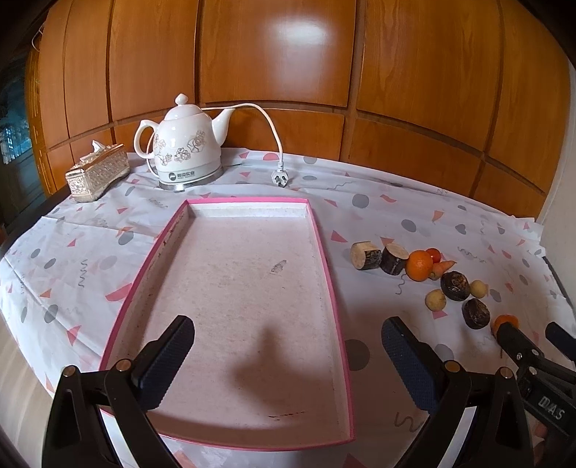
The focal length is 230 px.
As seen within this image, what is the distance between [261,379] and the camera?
0.14 meters

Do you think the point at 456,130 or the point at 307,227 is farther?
the point at 456,130

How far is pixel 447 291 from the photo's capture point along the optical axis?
226 millimetres

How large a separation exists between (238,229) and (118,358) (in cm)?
21.8

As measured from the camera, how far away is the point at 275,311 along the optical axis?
0.651ft

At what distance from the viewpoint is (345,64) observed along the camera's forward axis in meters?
0.37

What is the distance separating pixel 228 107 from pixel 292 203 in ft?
1.12

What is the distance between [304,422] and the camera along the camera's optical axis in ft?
0.38

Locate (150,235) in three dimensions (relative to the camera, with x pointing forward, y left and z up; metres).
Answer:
(0.283, 0.199, 0.001)

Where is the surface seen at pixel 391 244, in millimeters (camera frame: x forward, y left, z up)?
(268, -134, -12)

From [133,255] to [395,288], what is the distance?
0.34 metres

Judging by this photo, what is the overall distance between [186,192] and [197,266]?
205mm

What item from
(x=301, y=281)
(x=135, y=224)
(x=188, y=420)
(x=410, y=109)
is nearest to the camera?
(x=188, y=420)

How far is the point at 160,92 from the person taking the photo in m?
0.46

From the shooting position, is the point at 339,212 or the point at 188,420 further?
the point at 339,212

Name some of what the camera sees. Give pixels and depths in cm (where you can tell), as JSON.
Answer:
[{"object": "white electric kettle", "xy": [185, 149], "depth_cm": 37.2}, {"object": "tissue box", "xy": [97, 173]}, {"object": "pink-rimmed tray", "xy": [271, 300], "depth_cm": 20.8}]

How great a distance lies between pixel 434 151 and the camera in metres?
0.44

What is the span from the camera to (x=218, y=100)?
46.8 centimetres
